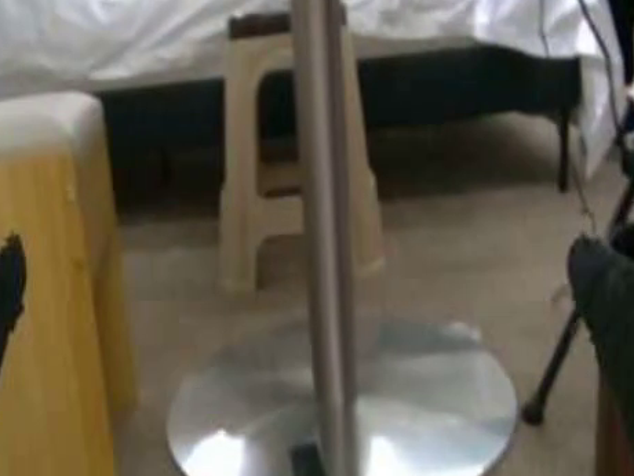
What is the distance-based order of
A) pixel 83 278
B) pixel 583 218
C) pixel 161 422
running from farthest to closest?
pixel 583 218
pixel 161 422
pixel 83 278

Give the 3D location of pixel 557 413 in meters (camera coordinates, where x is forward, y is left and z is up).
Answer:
(1.018, -0.352, -0.195)

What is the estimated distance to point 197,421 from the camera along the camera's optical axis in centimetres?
104.8

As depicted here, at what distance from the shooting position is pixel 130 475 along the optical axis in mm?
958

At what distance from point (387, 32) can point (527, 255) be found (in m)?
0.645

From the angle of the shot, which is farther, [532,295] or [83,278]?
[532,295]

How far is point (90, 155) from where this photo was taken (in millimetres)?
866

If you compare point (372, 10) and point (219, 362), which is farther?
point (372, 10)

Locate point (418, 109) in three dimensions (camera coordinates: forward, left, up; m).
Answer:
(2.015, -0.291, 0.283)

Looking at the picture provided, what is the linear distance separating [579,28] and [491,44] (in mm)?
226

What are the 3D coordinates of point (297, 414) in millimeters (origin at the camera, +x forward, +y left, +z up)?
(1046, 34, -208)

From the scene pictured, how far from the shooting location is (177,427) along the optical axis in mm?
1035

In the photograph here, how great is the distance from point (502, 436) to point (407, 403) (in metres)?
0.148

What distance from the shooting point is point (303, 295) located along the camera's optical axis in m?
1.470

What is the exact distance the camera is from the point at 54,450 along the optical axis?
0.790m

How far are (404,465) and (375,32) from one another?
1216mm

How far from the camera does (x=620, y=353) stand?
11.7 centimetres

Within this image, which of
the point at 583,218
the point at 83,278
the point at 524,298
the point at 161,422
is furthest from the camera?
the point at 583,218

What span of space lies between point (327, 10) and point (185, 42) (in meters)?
1.092

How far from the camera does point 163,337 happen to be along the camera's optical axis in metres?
1.350

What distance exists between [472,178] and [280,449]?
135.7 centimetres

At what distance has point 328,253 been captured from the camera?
100.4 cm

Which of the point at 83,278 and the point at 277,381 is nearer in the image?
the point at 83,278
